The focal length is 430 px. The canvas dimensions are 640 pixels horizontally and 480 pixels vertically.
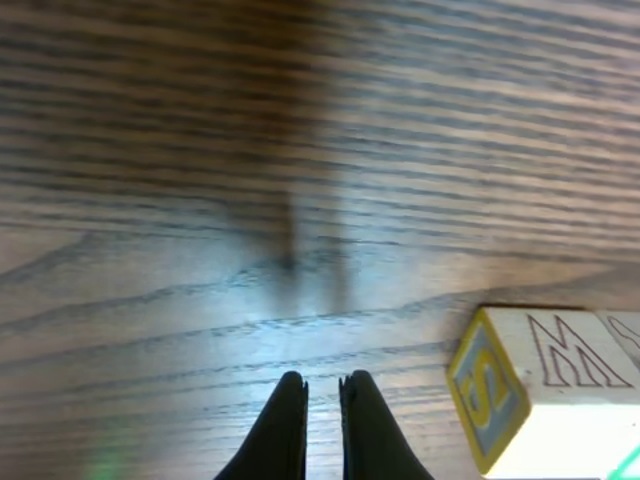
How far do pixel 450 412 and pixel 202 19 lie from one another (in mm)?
127

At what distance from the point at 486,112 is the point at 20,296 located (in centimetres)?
10.4

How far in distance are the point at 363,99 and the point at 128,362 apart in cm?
8.7

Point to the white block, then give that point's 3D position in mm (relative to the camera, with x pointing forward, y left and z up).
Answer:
(532, 388), at (88, -44, -30)

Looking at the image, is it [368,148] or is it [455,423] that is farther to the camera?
[455,423]

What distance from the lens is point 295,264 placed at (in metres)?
0.096

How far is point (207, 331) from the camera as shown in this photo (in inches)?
4.18

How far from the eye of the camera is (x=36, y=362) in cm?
10.8

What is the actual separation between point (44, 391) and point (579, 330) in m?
0.139

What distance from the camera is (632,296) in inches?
4.34

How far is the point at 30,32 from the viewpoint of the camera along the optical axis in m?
0.065

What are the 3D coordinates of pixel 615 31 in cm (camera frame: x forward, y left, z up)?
(7.1, -4.9, 3.5)

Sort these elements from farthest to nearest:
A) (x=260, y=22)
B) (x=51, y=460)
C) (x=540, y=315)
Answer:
1. (x=51, y=460)
2. (x=540, y=315)
3. (x=260, y=22)

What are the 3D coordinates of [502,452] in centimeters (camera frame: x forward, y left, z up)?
(9.3, -3.9, -4.6)

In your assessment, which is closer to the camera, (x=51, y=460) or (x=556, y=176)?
(x=556, y=176)

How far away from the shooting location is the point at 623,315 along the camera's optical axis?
112 millimetres

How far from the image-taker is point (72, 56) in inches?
2.67

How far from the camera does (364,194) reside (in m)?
0.086
